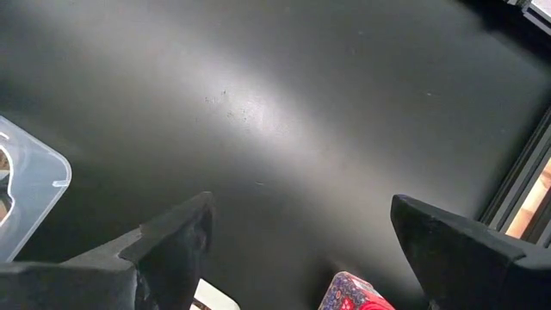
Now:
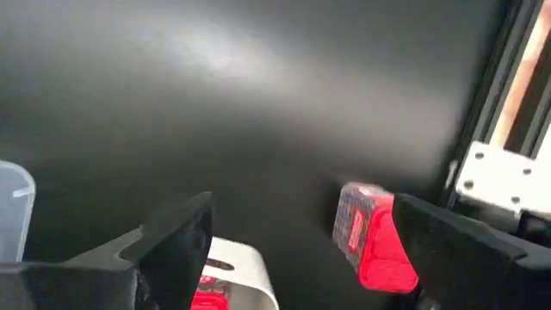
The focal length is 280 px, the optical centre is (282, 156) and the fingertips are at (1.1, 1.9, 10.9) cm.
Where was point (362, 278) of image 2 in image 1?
out of view
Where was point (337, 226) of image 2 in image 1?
[322, 307]
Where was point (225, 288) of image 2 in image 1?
out of view
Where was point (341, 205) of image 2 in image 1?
[331, 289]
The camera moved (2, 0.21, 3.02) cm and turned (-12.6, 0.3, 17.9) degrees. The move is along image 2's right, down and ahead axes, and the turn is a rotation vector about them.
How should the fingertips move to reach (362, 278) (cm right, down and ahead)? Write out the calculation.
In image 1: out of view, so can't triangulate
Depth ≈ 21.2 cm
Right of the camera = (x − centre x) × depth ÷ focal length = (362 − 282) × 21.2 ÷ 280 = 6.1 cm
Down from the camera = (y − centre y) × depth ÷ focal length = (278 − 156) × 21.2 ÷ 280 = 9.2 cm
From the fingertips = (right, down, depth) − fingertips = (6.1, 9.2, 21.2) − (1.1, 1.9, 10.9) = (5.0, 7.3, 10.3) cm
Is that point where the fingertips would close? no
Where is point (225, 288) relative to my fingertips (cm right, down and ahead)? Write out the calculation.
In image 1: out of view, so can't triangulate
Depth ≈ 21.2 cm
Right of the camera = (x − centre x) × depth ÷ focal length = (225 − 282) × 21.2 ÷ 280 = -4.3 cm
Down from the camera = (y − centre y) × depth ÷ focal length = (288 − 156) × 21.2 ÷ 280 = 10.0 cm
From the fingertips = (right, down, depth) − fingertips = (-4.3, 10.0, 21.2) − (1.1, 1.9, 10.9) = (-5.4, 8.1, 10.3) cm
Is that point where the fingertips would close? no
